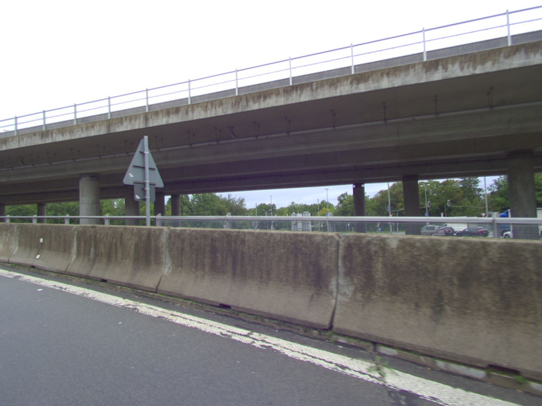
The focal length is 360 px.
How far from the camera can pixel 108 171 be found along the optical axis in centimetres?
2126

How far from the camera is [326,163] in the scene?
24.0 metres

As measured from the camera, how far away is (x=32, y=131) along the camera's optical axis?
1879cm

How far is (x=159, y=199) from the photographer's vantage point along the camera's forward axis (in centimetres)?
3861

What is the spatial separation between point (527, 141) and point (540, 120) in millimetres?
7502

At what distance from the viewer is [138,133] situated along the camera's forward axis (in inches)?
635

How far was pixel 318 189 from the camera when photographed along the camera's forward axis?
1573 inches

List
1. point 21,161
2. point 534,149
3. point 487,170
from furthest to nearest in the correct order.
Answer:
1. point 487,170
2. point 21,161
3. point 534,149

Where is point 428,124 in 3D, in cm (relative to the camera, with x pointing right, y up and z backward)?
(644, 313, -1497)

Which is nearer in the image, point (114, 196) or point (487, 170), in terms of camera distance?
point (487, 170)

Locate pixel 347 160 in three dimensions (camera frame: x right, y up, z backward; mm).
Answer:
(4932, 2708, -23495)

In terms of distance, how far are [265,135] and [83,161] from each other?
12230mm

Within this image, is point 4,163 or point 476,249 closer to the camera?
point 476,249

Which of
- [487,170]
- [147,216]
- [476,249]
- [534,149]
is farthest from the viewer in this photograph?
[487,170]

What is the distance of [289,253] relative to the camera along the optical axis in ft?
153

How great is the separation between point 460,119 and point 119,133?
1465 centimetres

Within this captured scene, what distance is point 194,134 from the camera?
1729 centimetres

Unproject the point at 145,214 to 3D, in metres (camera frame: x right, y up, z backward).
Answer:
(-2.71, -0.25, -7.59)

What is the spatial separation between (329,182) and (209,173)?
1102cm

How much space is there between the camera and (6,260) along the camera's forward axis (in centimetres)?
885

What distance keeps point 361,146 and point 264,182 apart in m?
18.3

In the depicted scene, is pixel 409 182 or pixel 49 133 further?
pixel 409 182

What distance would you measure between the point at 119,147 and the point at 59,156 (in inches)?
192
